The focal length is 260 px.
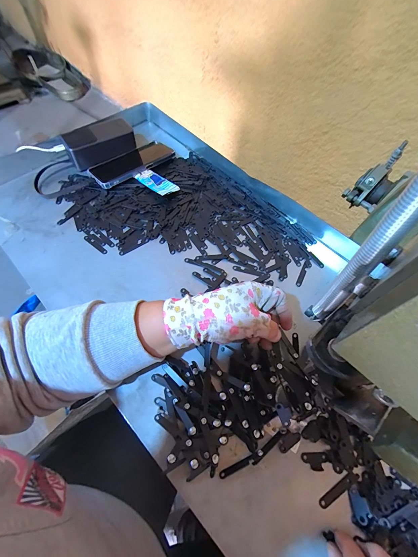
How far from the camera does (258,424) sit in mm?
292

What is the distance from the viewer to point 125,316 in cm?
27.5

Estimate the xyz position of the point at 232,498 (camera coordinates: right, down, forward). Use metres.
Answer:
(0.024, 0.226, 0.267)

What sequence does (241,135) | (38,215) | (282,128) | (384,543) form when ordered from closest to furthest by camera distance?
(384,543), (38,215), (282,128), (241,135)

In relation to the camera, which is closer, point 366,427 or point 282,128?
point 366,427

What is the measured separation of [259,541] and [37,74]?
9.379 feet

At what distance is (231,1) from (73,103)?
152.6cm

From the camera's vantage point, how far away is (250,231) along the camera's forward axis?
0.450m

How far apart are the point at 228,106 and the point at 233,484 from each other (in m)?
1.492

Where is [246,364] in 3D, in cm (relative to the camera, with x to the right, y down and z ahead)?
(4.7, 10.9, 32.6)

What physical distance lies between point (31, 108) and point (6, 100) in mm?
176

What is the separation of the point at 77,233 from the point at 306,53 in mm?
1040

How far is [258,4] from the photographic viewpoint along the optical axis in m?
0.931

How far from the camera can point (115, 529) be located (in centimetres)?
33.0

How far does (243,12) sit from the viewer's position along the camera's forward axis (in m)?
0.983

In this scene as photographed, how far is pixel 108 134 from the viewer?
49.2cm

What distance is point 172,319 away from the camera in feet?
0.883

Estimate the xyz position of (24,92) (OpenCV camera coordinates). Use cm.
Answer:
(-149.5, -150.9, 208.2)

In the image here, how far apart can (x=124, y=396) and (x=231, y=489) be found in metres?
0.153

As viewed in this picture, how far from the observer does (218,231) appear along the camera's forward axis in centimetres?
44.1

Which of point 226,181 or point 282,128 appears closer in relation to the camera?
point 226,181

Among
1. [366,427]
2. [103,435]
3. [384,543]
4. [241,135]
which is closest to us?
[366,427]
